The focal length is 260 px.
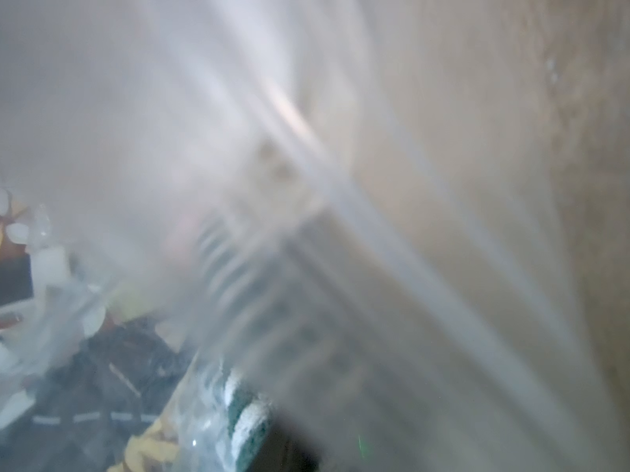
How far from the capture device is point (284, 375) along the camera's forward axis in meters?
0.091

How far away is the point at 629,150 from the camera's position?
58 millimetres

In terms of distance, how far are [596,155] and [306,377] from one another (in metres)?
0.096

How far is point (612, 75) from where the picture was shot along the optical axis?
0.195 ft

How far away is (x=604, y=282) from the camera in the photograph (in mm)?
63

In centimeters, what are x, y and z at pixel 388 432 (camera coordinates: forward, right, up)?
(6.9, 2.0, -4.9)

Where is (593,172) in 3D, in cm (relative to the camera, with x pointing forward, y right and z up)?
(6.3, 7.2, 1.5)

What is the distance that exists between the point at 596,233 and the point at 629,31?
0.045 m

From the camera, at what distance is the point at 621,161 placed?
0.059 meters

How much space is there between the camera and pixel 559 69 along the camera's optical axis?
6.7 centimetres

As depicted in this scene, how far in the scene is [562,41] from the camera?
0.067 m

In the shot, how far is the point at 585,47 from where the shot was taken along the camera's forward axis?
0.207 feet

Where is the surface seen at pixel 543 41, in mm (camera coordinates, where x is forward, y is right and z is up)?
(70, 65, 51)

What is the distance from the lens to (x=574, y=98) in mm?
65

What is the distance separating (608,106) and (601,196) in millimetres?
21
